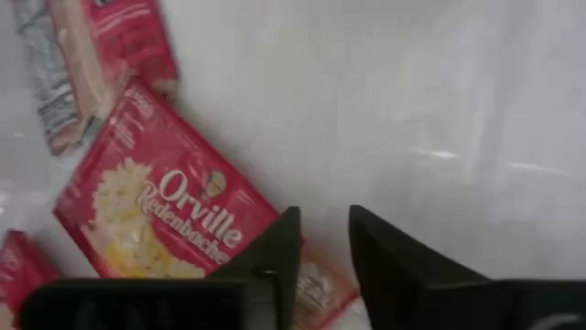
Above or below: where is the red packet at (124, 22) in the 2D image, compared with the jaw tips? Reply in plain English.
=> The red packet at (124, 22) appears above the jaw tips in the 2D image.
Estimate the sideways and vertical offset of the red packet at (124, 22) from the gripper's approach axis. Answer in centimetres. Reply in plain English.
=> The in-plane displacement from the gripper axis to the red packet at (124, 22) amounts to 11.4 centimetres to the left and 7.5 centimetres up.
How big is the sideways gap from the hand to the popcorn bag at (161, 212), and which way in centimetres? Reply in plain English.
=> The left-right offset of the popcorn bag at (161, 212) with respect to the end effector is 7.7 centimetres to the left.
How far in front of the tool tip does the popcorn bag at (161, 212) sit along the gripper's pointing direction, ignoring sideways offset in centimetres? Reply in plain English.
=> The forward distance from the fingertips along the gripper's axis to the popcorn bag at (161, 212) is 3.4 centimetres.
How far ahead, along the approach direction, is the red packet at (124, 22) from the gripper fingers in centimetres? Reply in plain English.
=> Along the gripper's pointing direction, the red packet at (124, 22) lies ahead of the fingertips by 10.1 centimetres.
